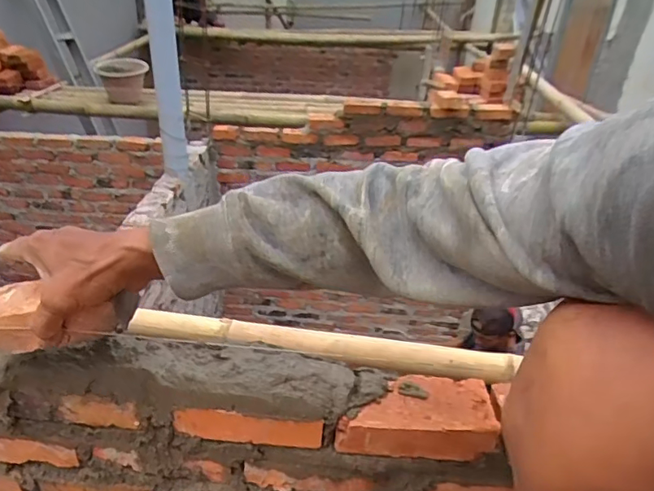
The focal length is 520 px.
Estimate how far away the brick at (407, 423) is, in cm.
53.6
